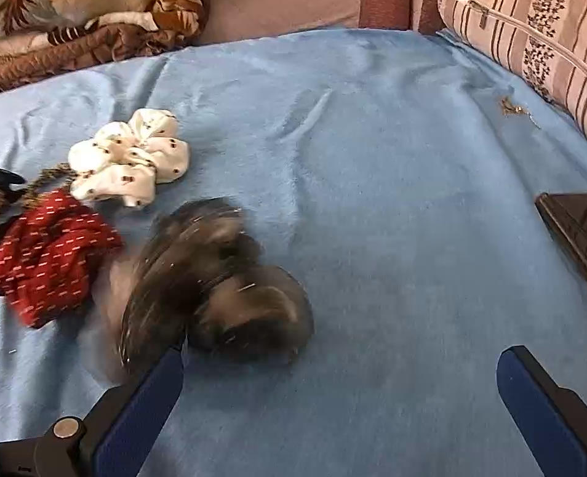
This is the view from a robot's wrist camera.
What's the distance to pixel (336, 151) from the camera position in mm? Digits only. 293
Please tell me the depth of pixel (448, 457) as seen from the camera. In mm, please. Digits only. 135
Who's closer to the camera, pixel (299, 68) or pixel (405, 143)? pixel (405, 143)
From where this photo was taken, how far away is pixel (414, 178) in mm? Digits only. 270
